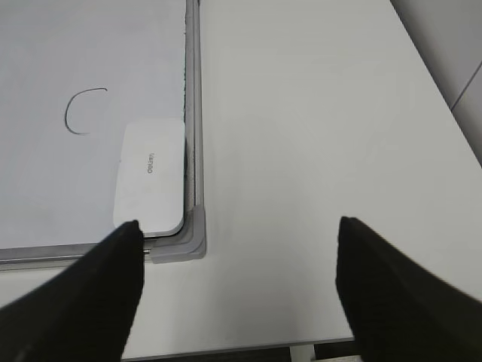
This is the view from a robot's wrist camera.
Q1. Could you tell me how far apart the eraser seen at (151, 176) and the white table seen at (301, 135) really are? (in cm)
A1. Approx. 17.3 centimetres

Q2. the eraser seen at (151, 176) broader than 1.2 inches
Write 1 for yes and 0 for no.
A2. 1

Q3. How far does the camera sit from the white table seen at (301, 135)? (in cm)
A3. Approx. 41.1 centimetres

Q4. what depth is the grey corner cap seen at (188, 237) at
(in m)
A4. Approx. 0.329 metres

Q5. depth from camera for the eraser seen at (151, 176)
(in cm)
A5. Approx. 33.6 centimetres

